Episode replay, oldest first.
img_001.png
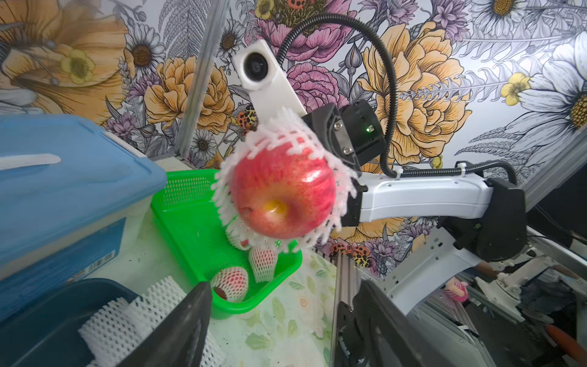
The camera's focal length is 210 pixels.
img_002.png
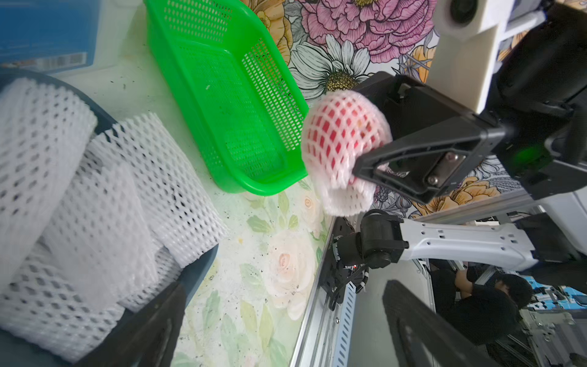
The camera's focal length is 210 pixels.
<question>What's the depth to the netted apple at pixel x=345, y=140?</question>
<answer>144 mm.</answer>
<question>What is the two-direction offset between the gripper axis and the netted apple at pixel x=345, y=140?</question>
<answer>40 mm right, 45 mm up.</answer>
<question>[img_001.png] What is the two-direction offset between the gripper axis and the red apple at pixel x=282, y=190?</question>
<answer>2 mm left, 36 mm up.</answer>
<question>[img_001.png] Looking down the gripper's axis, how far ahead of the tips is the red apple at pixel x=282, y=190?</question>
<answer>26 mm.</answer>
